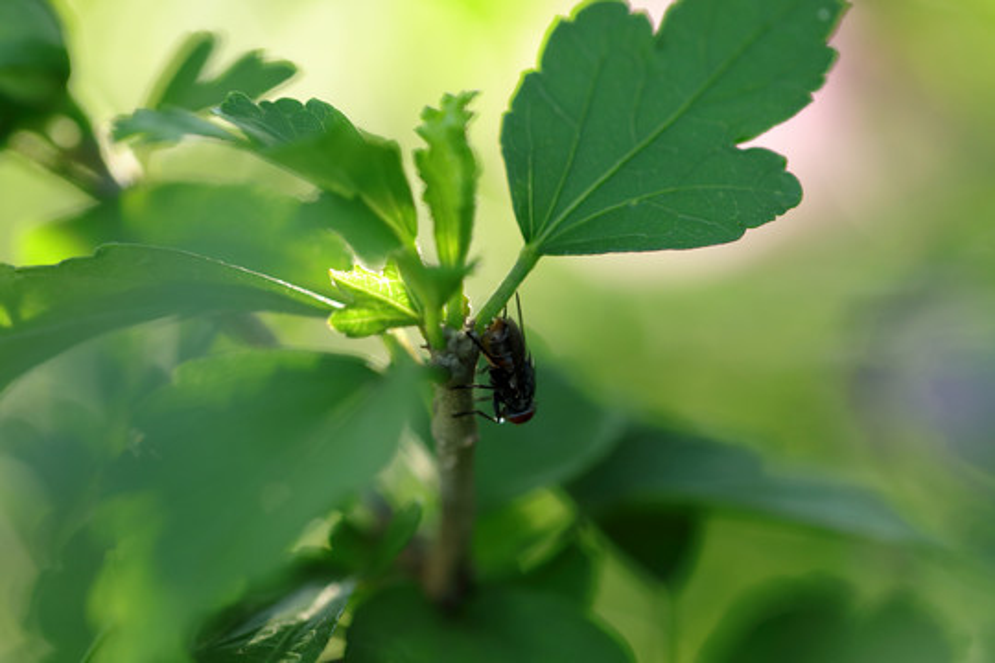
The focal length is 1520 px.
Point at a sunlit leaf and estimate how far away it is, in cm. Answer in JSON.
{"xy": [328, 155], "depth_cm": 8.7}
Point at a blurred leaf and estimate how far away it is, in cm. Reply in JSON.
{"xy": [732, 488], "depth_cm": 12.8}
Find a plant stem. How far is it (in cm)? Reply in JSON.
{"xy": [454, 470], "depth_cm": 10.3}
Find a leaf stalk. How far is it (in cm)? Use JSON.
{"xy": [507, 286], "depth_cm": 9.4}
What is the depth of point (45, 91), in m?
0.115
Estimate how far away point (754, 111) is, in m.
0.094
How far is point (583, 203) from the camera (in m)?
0.096
